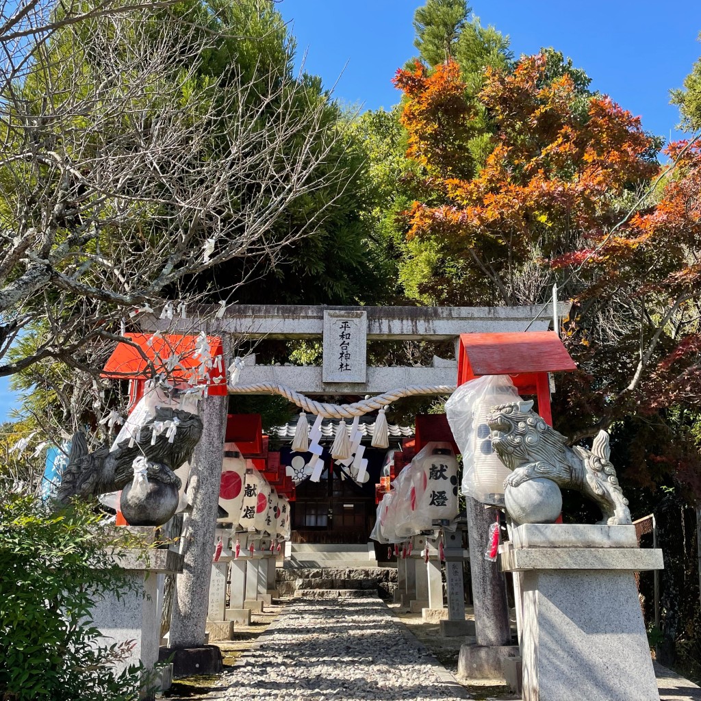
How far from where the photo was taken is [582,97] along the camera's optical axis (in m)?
22.7

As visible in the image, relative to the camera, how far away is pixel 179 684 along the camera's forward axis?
7.32 m

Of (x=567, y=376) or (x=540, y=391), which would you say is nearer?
(x=540, y=391)

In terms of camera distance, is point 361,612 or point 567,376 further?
point 361,612

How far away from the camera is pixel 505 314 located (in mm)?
8969

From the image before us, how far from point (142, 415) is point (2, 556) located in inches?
148

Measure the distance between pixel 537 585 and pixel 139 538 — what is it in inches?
122

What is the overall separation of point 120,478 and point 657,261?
8.05m

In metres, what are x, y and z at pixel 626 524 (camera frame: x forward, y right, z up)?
(5.71, 2.27, -1.43)

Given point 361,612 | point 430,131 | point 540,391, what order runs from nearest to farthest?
point 540,391, point 430,131, point 361,612

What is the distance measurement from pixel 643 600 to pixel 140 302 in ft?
37.0

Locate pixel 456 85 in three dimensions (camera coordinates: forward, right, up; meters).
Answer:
(11.64, 1.78, 4.43)

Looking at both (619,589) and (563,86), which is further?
(563,86)

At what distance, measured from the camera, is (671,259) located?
33.2 feet

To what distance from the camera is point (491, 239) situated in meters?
12.2

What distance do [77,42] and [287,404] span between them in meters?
9.74

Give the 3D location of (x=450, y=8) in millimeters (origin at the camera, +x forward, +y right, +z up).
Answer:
(20562, 2967, 10116)

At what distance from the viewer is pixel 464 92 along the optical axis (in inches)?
487

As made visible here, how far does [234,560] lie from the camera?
14125mm

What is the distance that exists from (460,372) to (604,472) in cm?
285

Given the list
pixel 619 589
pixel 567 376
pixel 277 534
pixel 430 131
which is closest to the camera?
pixel 619 589

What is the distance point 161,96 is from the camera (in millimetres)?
6680

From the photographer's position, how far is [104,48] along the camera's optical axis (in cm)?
746
